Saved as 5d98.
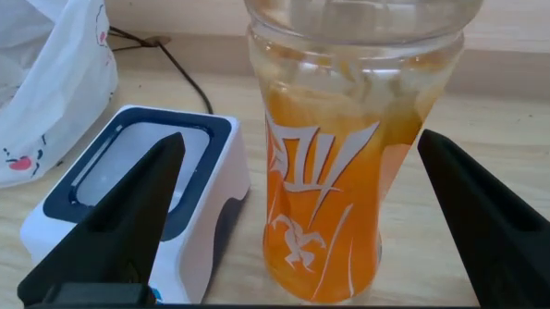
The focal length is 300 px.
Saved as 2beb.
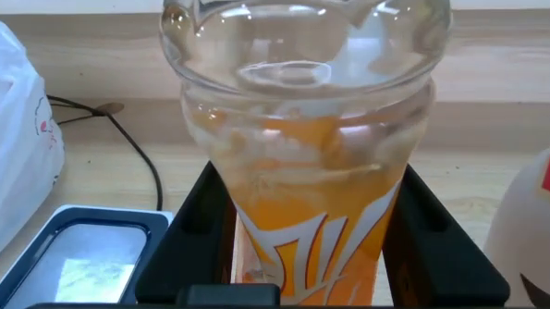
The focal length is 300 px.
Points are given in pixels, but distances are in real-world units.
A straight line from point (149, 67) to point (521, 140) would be five hundred fifty-eight millimetres long.
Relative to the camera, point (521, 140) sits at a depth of three hundred eighty-seven millimetres.
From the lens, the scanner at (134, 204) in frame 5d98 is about eighty-six millimetres away.
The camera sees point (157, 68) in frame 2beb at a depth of four hundred ninety-nine millimetres.
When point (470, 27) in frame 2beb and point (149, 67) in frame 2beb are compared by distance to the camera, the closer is point (470, 27) in frame 2beb.
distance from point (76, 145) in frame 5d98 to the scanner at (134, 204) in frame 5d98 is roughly two hundred seventy-seven millimetres
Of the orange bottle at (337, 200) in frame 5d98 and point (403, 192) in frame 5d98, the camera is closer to the orange bottle at (337, 200) in frame 5d98.
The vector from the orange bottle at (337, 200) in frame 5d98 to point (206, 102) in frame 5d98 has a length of two hundred eighty-three millimetres.
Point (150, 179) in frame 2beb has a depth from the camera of three hundred sixty-four millimetres.
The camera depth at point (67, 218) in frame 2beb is two hundred twenty millimetres.
